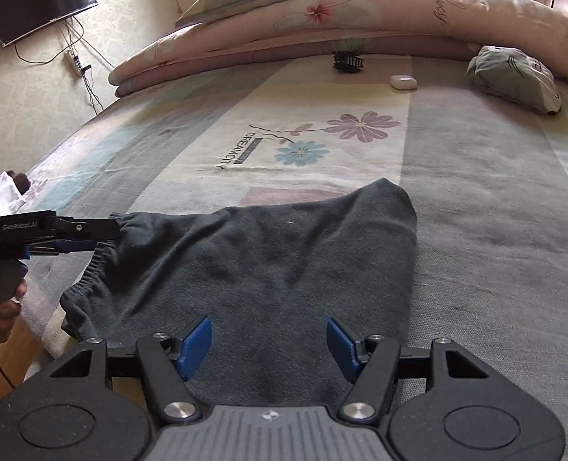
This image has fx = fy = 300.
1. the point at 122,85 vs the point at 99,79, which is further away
The point at 99,79
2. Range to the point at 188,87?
About 84.2 centimetres
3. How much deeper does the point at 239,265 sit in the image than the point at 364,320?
About 6.2 centimetres
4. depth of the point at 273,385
About 16.9 centimetres
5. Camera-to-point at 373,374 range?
About 7.2 centimetres
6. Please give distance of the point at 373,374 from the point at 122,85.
About 149.7 centimetres
